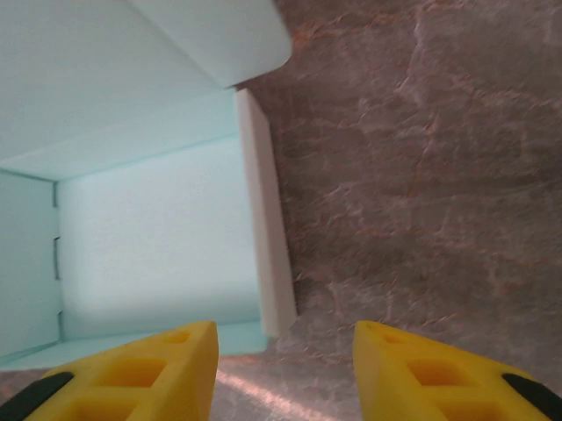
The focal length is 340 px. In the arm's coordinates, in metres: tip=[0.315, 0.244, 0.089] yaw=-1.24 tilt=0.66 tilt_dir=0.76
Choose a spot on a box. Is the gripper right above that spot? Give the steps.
Box: pixel (141, 219)
Going straight down, the gripper lands at: (333, 302)
Offset right in the picture ≈ -0.109 m
Offset up in the picture ≈ 0.043 m
Picture right, in the arm's axes = (cos(yaw), sin(yaw)) = (cos(-1.24), sin(-1.24)) = (0.325, -0.946)
Picture up, in the arm's axes = (-sin(yaw), cos(yaw)) = (0.946, 0.325)
Move = offset right * picture right + offset up * picture up = -0.109 * (0.325, -0.946) + 0.043 * (0.946, 0.325) = (0.005, 0.117) m
New position = tip + move = (0.315, 0.244) + (0.005, 0.117) = (0.320, 0.361) m
Distance to move = sqrt(0.005^2 + 0.117^2) = 0.117 m
Lined up (within 0.02 m)? 0.117 >= 0.02, so no
